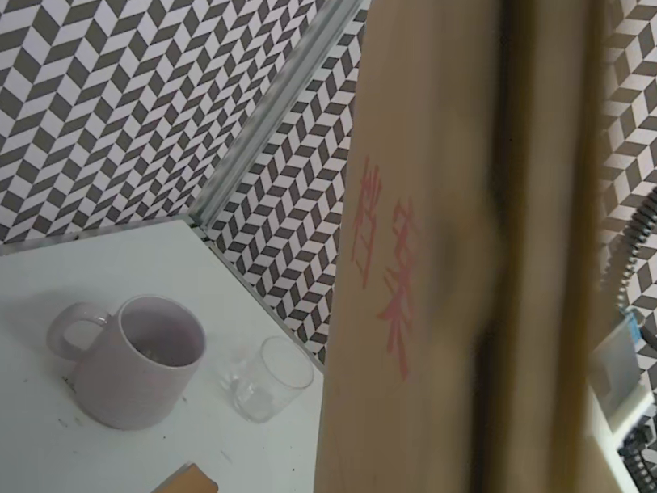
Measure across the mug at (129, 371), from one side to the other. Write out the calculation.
True size ~ 11.6 cm
Opposite edges: (122, 304), (136, 428)
Size in the image = sqrt((136 - 122)**2 + (428 - 304)**2) = 125 px
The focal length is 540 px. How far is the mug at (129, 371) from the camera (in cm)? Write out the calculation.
Distance from the camera = focal length * true size / size in the image = 540 * 11.6 / 125 = 50.1 cm
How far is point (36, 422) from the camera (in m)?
0.488
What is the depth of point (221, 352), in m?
0.693
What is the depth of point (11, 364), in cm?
50.7
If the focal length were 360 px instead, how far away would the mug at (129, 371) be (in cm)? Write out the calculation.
Distance from the camera = focal length * true size / size in the image = 360 * 11.6 / 125 = 33.4 cm
